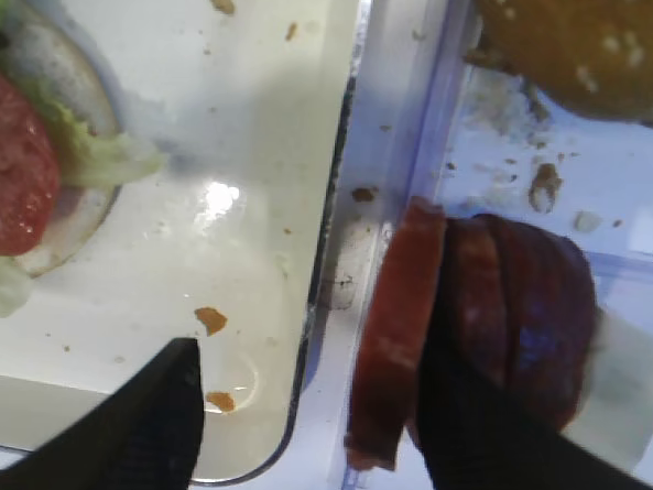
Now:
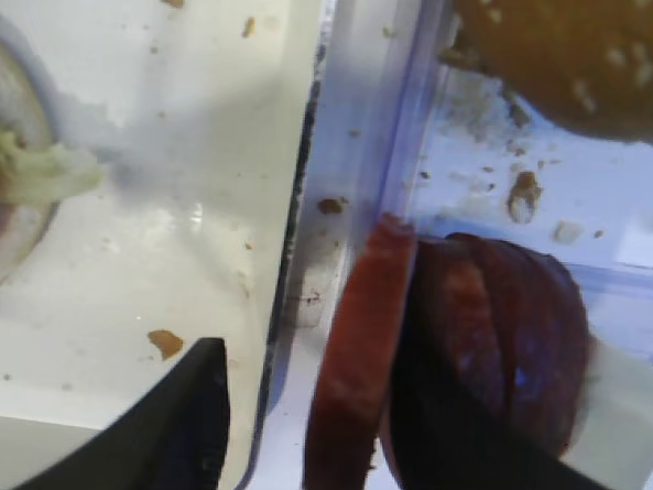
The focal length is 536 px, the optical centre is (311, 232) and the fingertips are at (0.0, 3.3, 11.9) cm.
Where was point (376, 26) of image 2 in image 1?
[406, 30]
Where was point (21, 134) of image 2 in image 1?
[92, 125]
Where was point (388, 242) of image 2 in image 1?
[422, 218]
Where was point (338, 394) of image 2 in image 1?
[382, 346]
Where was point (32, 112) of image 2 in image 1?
[101, 106]
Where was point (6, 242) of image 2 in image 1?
[74, 222]
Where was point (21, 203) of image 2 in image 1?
[89, 186]
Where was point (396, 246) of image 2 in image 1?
[430, 221]
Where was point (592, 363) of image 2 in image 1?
[599, 334]
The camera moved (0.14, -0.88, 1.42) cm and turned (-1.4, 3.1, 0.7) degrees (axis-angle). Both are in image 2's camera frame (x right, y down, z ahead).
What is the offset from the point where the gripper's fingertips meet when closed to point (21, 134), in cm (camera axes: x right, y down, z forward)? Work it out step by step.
Same point in image 1: (92, 125)
Lens distortion: small
Corrected for the turn = (92, 125) rotated by (1.4, -3.1, -0.7) degrees = (55, 111)
Disparity in x = 55 − 21 = 34 px
Pixels from centre = 55 − 311 = -256 px
Depth = (focal length × move right − pixels from centre × move ahead) ÷ disparity = (536 × 0.14 − (-256) × 1.42) ÷ 34 = (75.04 − (-363.52)) ÷ 34 = 438.56 ÷ 34 = 12.9 cm
Right of the camera = (x − centre x) × depth ÷ focal length = (21 − 311) × 12.9 ÷ 536 = -7.0 cm
Down from the camera = (y − centre y) × depth ÷ focal length = (134 − 232) × 12.9 ÷ 536 = -2.4 cm
From the fingertips = (right, down, depth) − fingertips = (-7.0, -2.4, 12.9) − (0.0, 3.3, 11.9) = (-7.0, -5.7, 1.0) cm
Between the fingers? no
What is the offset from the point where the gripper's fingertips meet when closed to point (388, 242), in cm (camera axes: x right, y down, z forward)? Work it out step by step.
Same point in image 1: (422, 218)
Lens distortion: small
Corrected for the turn = (422, 218) rotated by (1.4, -3.1, -0.7) degrees = (392, 204)
Disparity in y = 204 − 242 = -38 px
Pixels from centre = 204 − 232 = -28 px
Depth = (focal length × move down − pixels from centre × move ahead) ÷ disparity = (536 × (-0.88) − (-28) × 1.42) ÷ (-38) = (-471.68 − (-39.76)) ÷ (-38) = -431.92 ÷ (-38) = 11.4 cm
Right of the camera = (x − centre x) × depth ÷ focal length = (388 − 311) × 11.4 ÷ 536 = 1.6 cm
Down from the camera = (y − centre y) × depth ÷ focal length = (242 − 232) × 11.4 ÷ 536 = 0.2 cm
From the fingertips = (right, down, depth) − fingertips = (1.6, 0.2, 11.4) − (0.0, 3.3, 11.9) = (1.6, -3.1, -0.5) cm
Between the fingers? no
